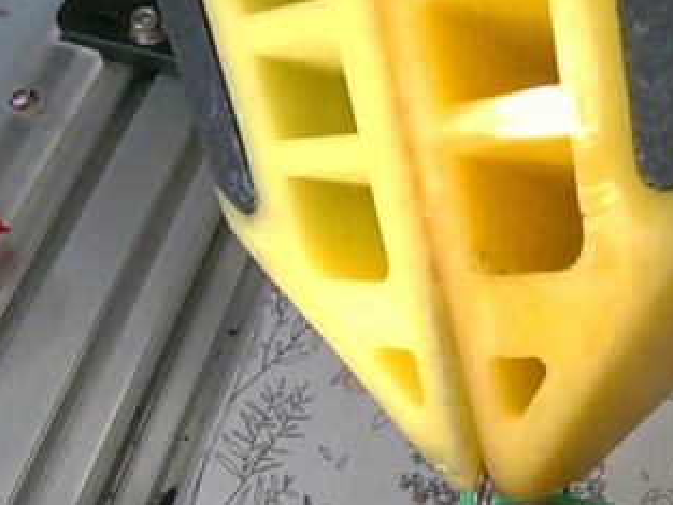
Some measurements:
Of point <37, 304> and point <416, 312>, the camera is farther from point <37, 304>.
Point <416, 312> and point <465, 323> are 5 mm apart.
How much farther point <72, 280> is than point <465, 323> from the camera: 215 mm.
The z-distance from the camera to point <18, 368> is 270 mm.
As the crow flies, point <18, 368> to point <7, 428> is 19 mm.
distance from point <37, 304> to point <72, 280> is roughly 13 mm
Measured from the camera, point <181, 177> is 306 mm away.
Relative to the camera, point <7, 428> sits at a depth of 260 mm.
